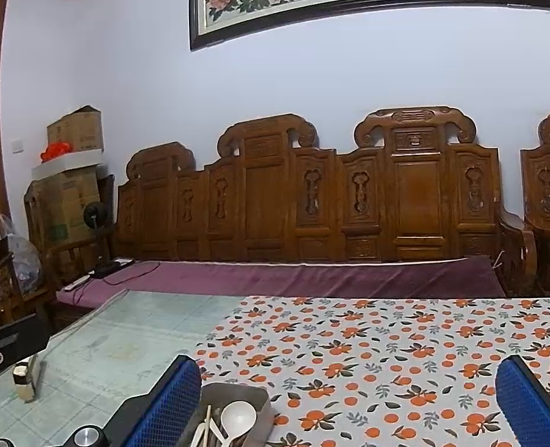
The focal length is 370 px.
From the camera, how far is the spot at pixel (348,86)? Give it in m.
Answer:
About 1.546 m
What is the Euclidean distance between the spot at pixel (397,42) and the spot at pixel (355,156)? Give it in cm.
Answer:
About 56.3 cm
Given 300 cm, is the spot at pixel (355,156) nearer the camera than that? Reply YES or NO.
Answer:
YES
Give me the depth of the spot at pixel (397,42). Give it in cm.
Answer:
About 141.2 cm
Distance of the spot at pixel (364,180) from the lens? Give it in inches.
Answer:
About 60.4 in
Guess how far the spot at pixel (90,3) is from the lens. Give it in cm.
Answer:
About 213.9 cm
